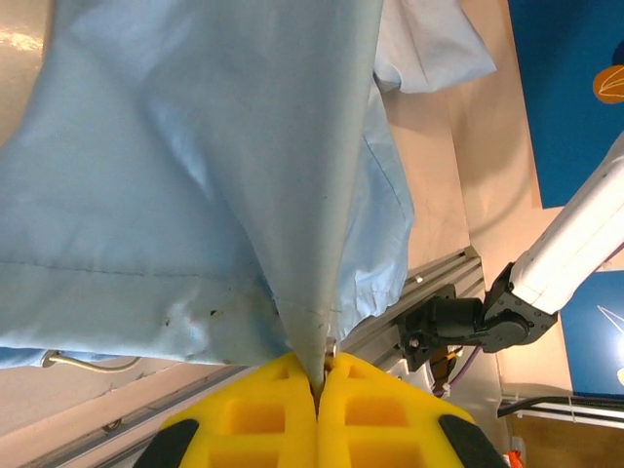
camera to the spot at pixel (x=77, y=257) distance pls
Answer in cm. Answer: 18.3 centimeters
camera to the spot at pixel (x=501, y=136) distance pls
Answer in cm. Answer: 73.8 centimeters
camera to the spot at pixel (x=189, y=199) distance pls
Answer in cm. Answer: 21.0 centimeters
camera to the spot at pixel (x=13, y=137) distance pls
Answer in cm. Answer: 17.5 centimeters
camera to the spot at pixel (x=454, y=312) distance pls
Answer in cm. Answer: 48.2 centimeters
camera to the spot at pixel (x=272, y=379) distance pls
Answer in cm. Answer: 7.9 centimeters
